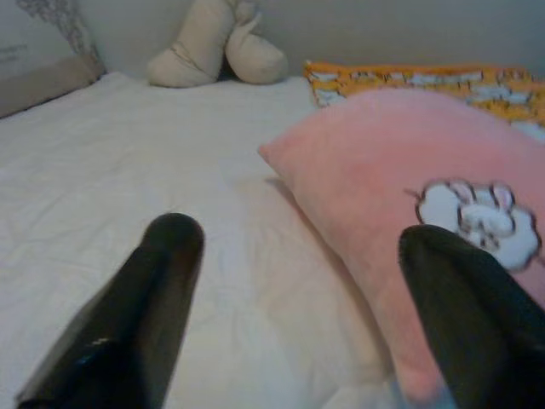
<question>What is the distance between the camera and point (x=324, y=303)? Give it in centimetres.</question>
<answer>~34.4 centimetres</answer>
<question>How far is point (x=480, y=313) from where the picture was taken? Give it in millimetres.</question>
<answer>~68 millimetres</answer>
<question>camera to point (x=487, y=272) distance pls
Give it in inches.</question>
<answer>~2.9 inches</answer>
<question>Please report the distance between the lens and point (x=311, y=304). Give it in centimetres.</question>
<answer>~34.3 centimetres</answer>
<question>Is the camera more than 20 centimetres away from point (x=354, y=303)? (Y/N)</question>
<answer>Y</answer>
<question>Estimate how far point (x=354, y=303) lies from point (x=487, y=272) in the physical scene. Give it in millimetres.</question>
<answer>~286 millimetres</answer>
